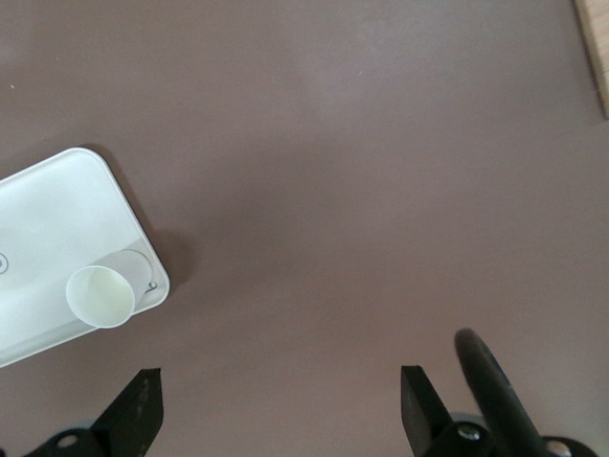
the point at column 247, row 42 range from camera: 44.8 cm
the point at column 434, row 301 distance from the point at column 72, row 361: 50.8 cm
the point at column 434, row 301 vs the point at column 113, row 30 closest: the point at column 113, row 30
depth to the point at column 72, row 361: 56.9 cm
